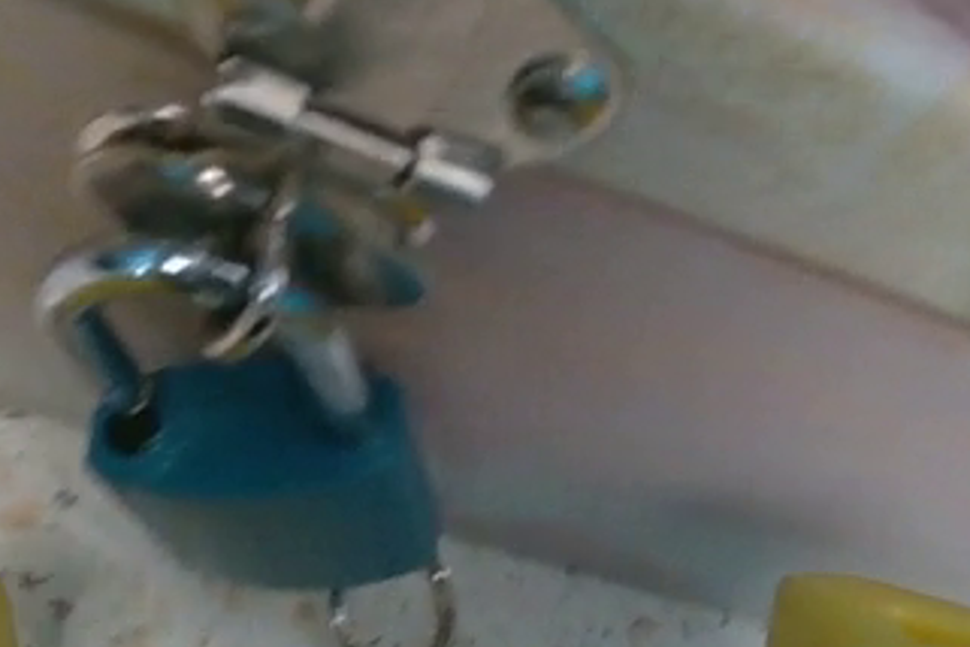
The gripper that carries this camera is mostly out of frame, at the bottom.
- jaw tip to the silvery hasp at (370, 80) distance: 5.3 centimeters
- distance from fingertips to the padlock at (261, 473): 1.7 centimeters
